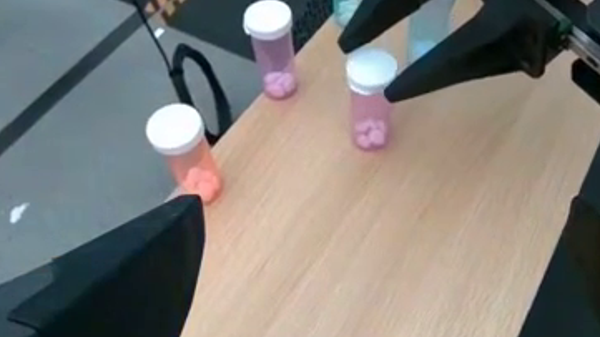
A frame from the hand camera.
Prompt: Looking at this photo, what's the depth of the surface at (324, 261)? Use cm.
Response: Depth: 28.1 cm.

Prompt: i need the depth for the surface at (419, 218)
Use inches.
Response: Around 11.3 in.

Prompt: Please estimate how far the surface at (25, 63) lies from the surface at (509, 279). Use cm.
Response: Straight line: 185.5 cm.

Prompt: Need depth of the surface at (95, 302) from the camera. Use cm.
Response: Maybe 7.3 cm.

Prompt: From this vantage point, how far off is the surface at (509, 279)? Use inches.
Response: I'd say 10.5 in.

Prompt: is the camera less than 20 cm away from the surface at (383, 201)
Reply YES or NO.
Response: NO

